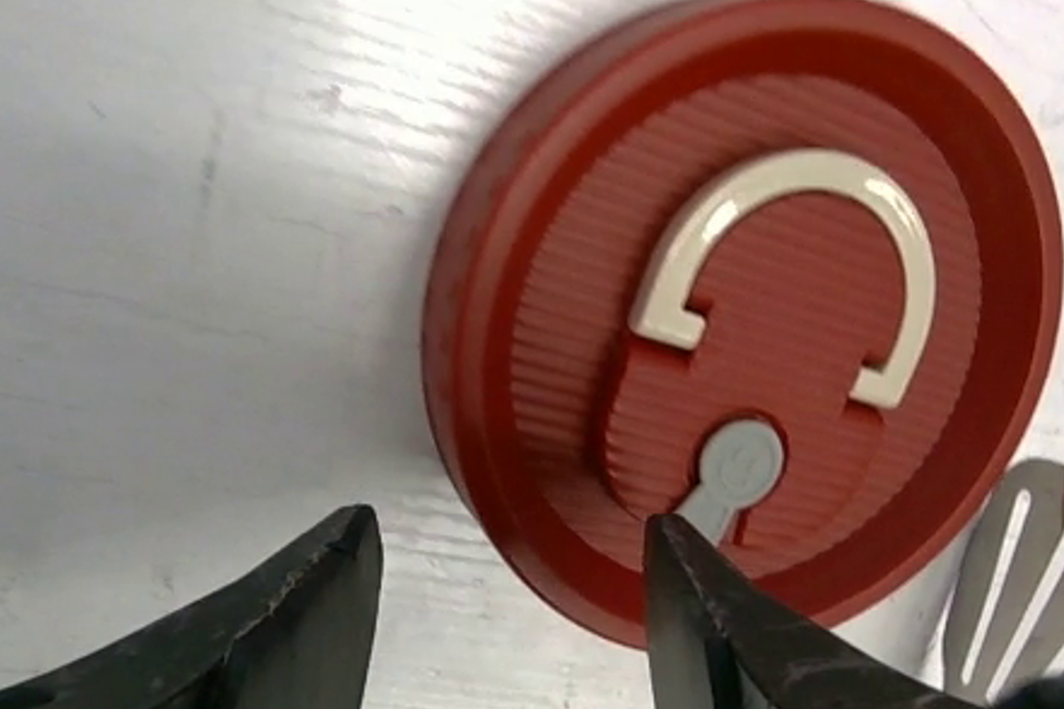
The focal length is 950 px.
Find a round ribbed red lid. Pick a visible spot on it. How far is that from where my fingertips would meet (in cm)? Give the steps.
Where the fingertips would meet: at (507, 533), depth: about 14.9 cm
Round ribbed red lid: at (573, 411), depth: about 15.9 cm
Ahead = object depth - fingertip depth = 15.9 - 14.9 = 1.0 cm
Right of the fingertips: about 1.1 cm
Down from the fingertips: about -1.9 cm
Distance = sqrt(ahead^2 + right^2 + down^2) = sqrt(1.0^2 + 1.1^2 + (-1.9)^2) = 2.4 cm
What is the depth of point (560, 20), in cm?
14.8
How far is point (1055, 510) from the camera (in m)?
0.19
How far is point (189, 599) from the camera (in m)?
0.16
